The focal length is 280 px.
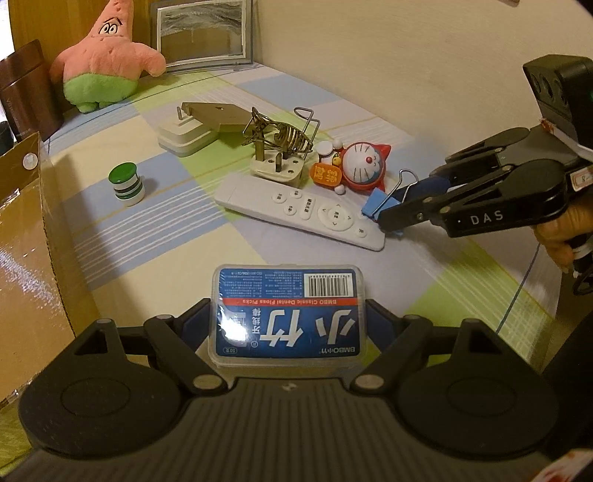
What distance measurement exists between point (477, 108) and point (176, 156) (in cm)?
37.3

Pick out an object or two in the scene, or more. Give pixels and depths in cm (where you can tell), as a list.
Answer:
- clip (378, 202): 22.2 cm
- clear floss-pick box (290, 315)

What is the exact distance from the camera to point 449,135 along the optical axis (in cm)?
31.3

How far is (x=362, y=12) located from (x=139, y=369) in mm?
464

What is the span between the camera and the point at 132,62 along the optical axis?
1.176 feet

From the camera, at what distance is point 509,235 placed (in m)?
0.245

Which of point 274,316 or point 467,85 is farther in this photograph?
point 467,85

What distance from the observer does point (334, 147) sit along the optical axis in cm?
25.4

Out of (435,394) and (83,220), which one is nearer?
(435,394)

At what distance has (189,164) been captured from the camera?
28.3 cm

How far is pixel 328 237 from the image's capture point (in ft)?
0.749

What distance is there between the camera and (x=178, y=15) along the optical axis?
15.73 inches

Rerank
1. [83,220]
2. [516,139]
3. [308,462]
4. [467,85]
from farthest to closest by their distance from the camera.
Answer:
1. [467,85]
2. [83,220]
3. [516,139]
4. [308,462]

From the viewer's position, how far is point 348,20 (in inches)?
12.89

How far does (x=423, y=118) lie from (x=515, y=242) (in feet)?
0.686

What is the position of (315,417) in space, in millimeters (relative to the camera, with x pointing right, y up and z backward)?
(5, -37, -48)

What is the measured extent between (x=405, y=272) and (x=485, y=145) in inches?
5.13

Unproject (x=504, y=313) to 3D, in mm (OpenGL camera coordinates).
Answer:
(192, -69, -183)
